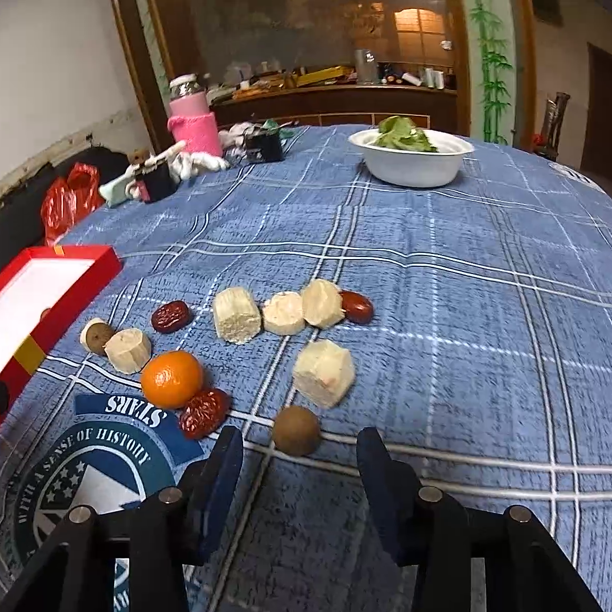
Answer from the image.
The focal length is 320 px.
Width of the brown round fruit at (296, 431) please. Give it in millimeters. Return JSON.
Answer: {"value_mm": 21}
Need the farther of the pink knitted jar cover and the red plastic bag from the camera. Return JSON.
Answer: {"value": "red plastic bag"}
